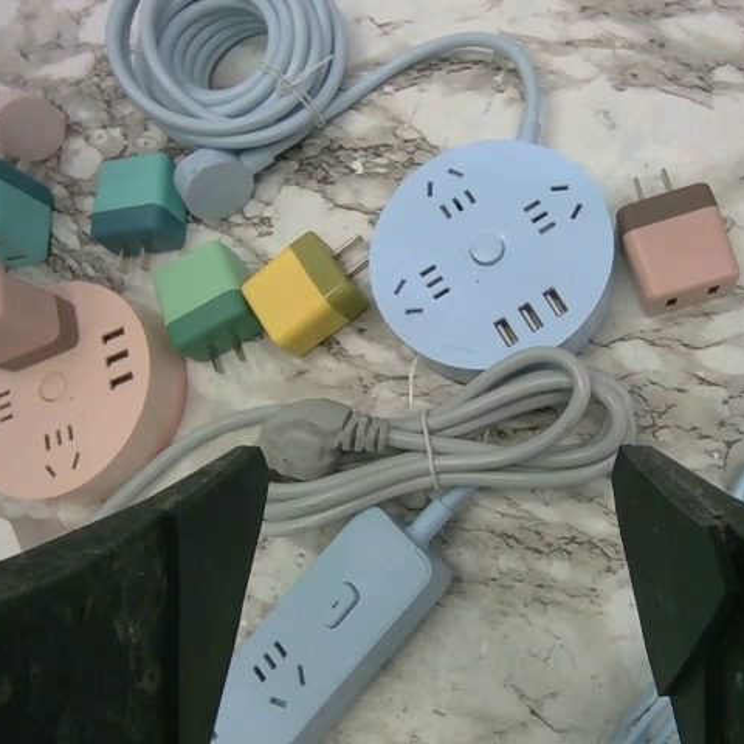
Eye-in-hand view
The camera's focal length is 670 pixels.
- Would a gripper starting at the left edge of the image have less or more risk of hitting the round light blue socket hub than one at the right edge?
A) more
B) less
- B) less
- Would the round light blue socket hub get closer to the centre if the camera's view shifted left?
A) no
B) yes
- A) no
